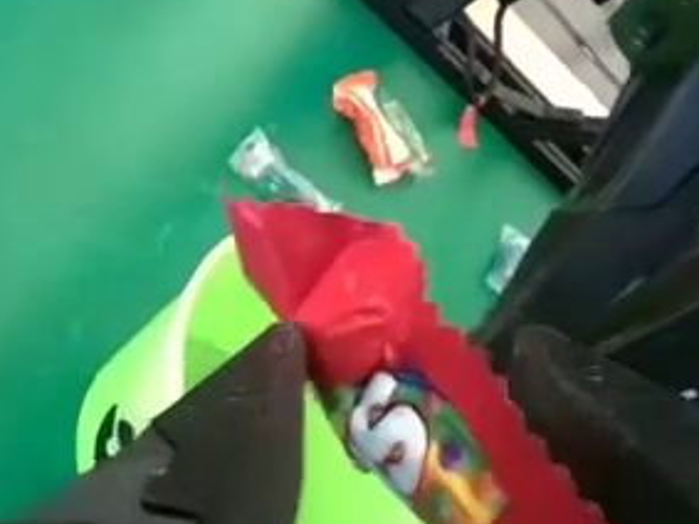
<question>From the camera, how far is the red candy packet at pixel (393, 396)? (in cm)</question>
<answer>Its depth is about 10.0 cm.</answer>
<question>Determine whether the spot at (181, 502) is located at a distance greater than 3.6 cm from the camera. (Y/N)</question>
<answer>Y.</answer>
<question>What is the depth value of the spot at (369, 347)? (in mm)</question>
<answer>Roughly 104 mm from the viewpoint.</answer>
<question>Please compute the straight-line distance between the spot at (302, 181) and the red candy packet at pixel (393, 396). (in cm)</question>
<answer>Around 41.4 cm, point to point.</answer>
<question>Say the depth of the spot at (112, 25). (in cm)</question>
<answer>Depth: 45.3 cm.</answer>
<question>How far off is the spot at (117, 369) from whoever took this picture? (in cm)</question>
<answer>Somewhere near 34.5 cm.</answer>
